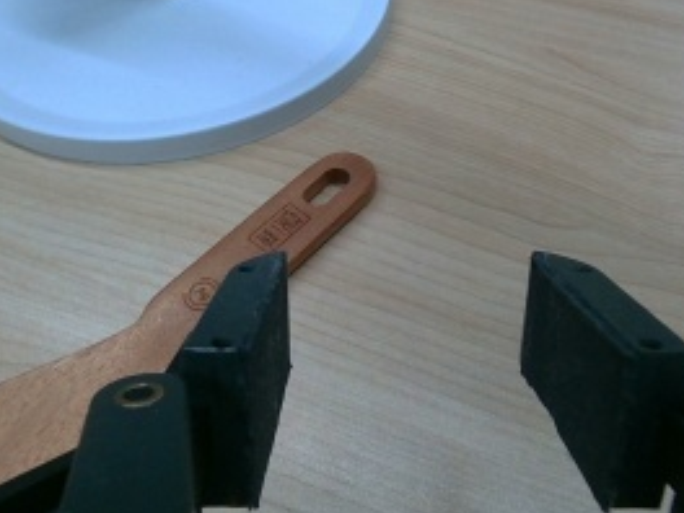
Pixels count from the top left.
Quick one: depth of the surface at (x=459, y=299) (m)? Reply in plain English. The camera's distance to the surface at (x=459, y=299) comes out to 0.181 m.
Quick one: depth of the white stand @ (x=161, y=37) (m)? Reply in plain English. The camera's distance to the white stand @ (x=161, y=37) comes out to 0.246 m.
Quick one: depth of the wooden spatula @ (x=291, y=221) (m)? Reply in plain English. The camera's distance to the wooden spatula @ (x=291, y=221) comes out to 0.189 m.
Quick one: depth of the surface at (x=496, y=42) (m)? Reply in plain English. The camera's distance to the surface at (x=496, y=42) comes out to 0.253 m.
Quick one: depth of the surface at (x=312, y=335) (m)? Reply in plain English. The camera's distance to the surface at (x=312, y=335) comes out to 0.175 m.
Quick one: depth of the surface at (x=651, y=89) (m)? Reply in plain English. The camera's distance to the surface at (x=651, y=89) comes out to 0.234 m.
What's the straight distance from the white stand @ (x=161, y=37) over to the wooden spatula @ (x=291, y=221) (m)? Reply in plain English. The actual distance between the white stand @ (x=161, y=37) and the wooden spatula @ (x=291, y=221) is close to 0.118 m.
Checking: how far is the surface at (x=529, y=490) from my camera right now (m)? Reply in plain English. The range from the camera to the surface at (x=529, y=490) is 0.147 m.
